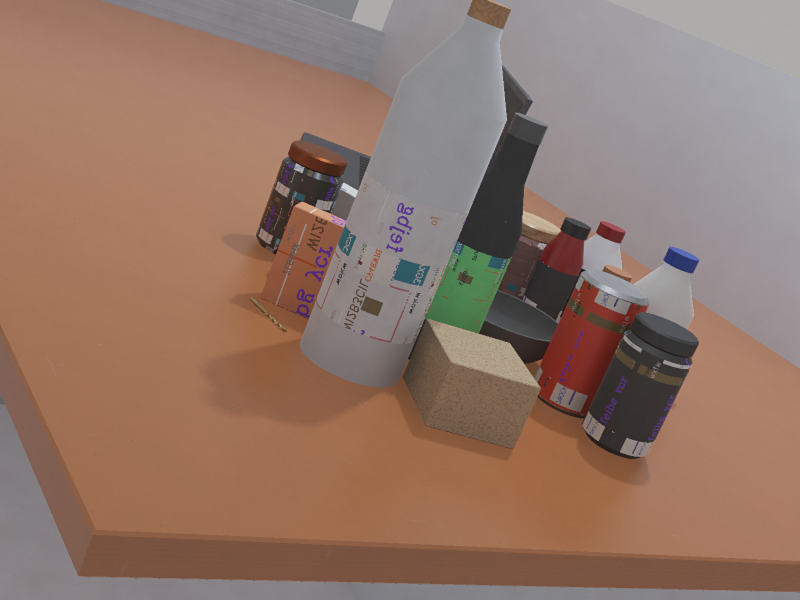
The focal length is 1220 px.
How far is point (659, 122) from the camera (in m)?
1.896
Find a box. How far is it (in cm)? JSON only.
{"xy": [470, 384], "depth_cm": 93.4}
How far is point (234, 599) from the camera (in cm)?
221.0
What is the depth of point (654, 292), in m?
1.105
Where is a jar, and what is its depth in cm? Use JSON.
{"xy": [301, 183], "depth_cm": 118.0}
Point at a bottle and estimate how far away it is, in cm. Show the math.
Position in the image: (558, 269)
Edge pixels: (539, 309), (579, 221)
Size in pixels = sqrt((579 - 539)^2 + (309 - 221)^2) = 97 px
Physical size: about 10.0 cm
Depth = focal length * physical size / size in pixels = 1220 * 10.0 / 97 = 125.8 cm
